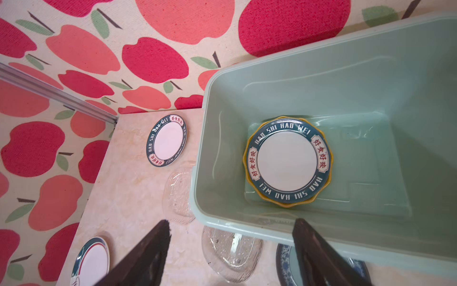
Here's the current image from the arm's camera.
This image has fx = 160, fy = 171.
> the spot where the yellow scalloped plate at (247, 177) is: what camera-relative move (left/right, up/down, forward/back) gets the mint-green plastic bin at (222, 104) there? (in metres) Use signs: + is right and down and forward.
[0.06, 0.15, 0.05]
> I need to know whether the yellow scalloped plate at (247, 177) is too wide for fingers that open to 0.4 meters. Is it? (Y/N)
N
